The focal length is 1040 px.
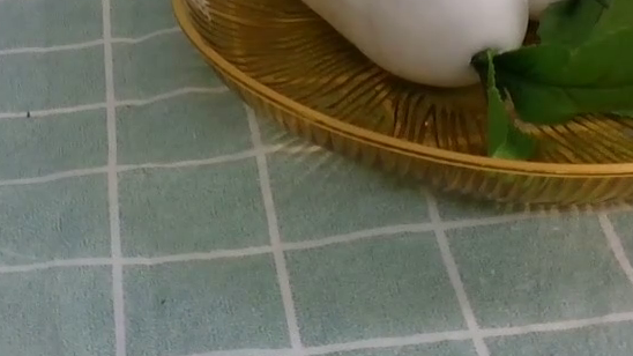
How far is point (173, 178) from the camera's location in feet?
1.08

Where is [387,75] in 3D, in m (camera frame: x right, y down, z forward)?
(0.025, -0.036, 0.375)

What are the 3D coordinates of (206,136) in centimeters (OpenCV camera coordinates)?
(-3.7, -1.4, 34.5)

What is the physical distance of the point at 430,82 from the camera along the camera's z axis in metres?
0.35

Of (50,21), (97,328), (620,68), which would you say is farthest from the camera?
(50,21)

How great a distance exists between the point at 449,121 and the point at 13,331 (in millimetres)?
161

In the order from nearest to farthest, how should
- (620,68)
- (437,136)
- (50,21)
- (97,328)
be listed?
1. (97,328)
2. (620,68)
3. (437,136)
4. (50,21)

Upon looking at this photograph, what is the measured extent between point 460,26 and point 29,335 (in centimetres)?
16.3

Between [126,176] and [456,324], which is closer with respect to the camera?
[456,324]

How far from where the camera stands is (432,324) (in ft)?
0.94

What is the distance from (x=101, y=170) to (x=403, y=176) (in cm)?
9.6

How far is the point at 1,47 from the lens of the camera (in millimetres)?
386

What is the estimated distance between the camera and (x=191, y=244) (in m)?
0.31

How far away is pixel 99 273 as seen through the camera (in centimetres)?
29.7

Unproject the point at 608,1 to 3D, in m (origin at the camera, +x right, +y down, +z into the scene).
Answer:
(0.091, -0.055, 0.343)

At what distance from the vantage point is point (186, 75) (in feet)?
1.22

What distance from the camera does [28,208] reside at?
1.041 feet

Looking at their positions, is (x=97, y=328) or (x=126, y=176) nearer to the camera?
(x=97, y=328)

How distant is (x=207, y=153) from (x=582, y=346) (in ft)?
0.42

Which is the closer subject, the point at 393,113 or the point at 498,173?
the point at 498,173

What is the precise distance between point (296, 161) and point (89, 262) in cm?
7.6

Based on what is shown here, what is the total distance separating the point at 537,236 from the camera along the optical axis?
31.3cm

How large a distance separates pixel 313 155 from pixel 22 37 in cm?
13.2
